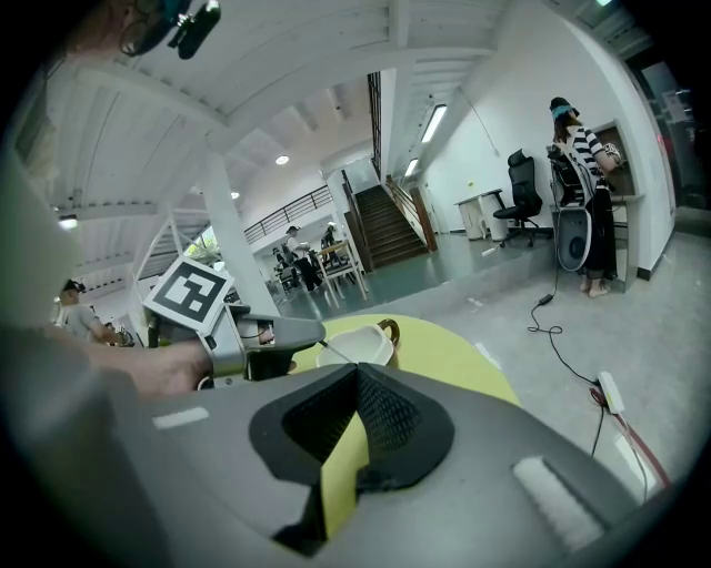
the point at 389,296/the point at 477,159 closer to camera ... point at 389,296
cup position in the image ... 357,342
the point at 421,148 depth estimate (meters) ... 3.26
